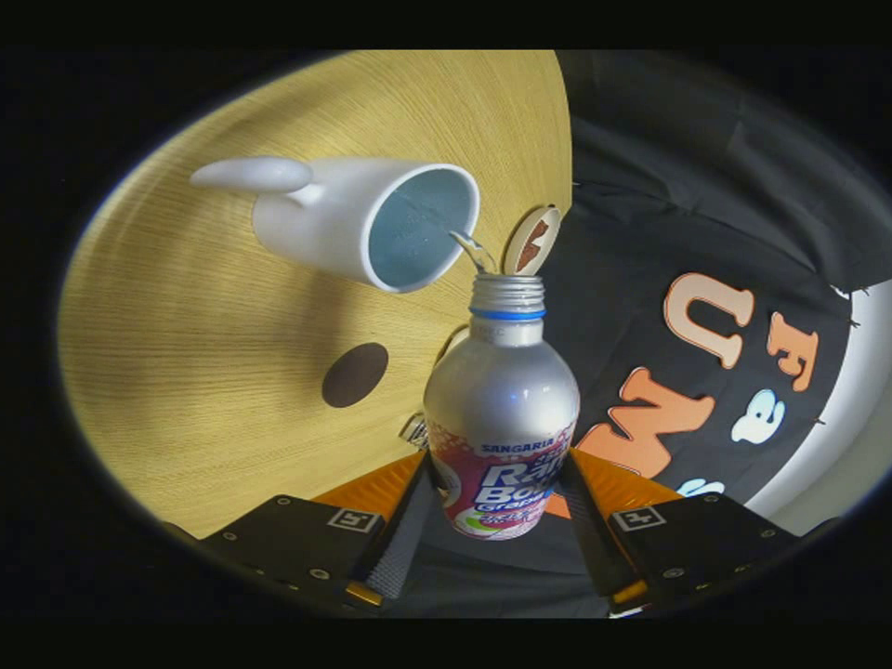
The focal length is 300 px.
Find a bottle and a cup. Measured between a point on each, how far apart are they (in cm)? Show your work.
Bottle: pixel (500, 409), depth: about 10.0 cm
Cup: pixel (365, 218), depth: about 9.3 cm
Gap in the image plane: about 9.1 cm
Depth gap = 10.0 - 9.3 = 0.7 cm
Straight-line distance = sqrt(gap in the image plane^2 + depth gap^2) = sqrt(9.1^2 + 0.7^2) = 9.1 cm
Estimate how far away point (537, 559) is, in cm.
64.1
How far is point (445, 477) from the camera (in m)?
0.120
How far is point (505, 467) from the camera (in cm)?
10.6
